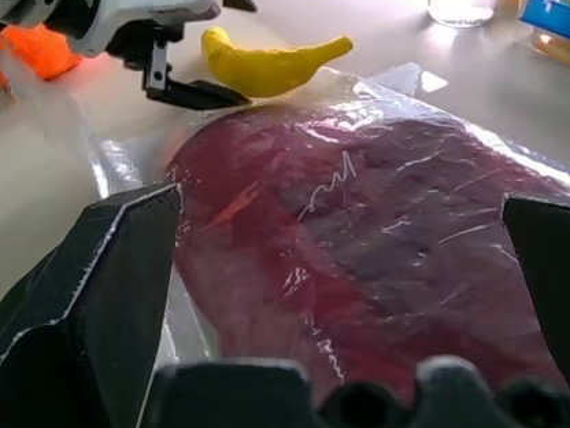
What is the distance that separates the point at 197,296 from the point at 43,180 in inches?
6.36

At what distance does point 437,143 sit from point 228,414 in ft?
0.676

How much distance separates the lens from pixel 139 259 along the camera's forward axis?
79 millimetres

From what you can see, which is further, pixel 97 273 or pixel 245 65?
pixel 245 65

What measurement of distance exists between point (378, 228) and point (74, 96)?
28.9 cm

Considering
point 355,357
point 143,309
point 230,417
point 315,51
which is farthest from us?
point 315,51

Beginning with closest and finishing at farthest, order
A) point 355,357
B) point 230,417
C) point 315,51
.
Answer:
point 230,417
point 355,357
point 315,51

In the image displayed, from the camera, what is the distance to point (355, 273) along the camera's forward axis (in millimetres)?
199

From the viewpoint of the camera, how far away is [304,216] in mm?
228

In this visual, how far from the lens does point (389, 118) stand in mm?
275

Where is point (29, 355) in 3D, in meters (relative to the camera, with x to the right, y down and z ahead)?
(-0.027, 0.015, 0.058)

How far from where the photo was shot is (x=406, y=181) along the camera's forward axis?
22.4 centimetres

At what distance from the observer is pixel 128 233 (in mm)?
75

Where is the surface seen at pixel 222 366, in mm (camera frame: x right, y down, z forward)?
(-6, 15, 53)

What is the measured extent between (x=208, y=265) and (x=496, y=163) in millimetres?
130

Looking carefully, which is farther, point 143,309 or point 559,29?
point 559,29

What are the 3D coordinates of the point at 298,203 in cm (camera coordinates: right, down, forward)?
(0.6, -0.4, 23.4)

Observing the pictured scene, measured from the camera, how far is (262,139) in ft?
0.887

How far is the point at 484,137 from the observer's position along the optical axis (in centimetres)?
24.5

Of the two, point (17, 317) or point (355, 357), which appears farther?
point (355, 357)

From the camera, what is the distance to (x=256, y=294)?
0.214 metres

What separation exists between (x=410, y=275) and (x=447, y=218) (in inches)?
1.16

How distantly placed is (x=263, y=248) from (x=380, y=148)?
6.9cm
